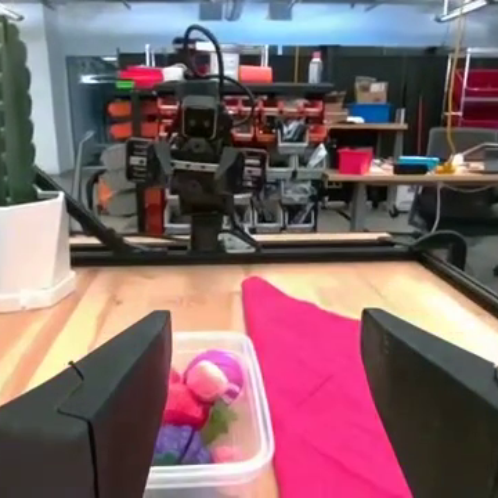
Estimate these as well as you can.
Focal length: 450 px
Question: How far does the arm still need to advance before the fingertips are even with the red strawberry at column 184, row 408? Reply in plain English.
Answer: The forward distance from the fingertips along the tool axis to the red strawberry at column 184, row 408 is 16.5 centimeters.

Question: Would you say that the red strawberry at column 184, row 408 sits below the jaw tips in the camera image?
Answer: Yes.

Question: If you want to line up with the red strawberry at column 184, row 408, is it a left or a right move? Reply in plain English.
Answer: To center on the red strawberry at column 184, row 408, the arm must translate left.

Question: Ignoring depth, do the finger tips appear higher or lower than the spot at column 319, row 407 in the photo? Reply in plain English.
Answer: The finger tips are higher in the photo.

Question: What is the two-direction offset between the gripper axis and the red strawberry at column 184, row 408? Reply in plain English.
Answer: In the gripper's frame, pointing the fingers straight at the red strawberry at column 184, row 408 calls for a shift of 3.8 centimeters to the left and 16.2 centimeters down.

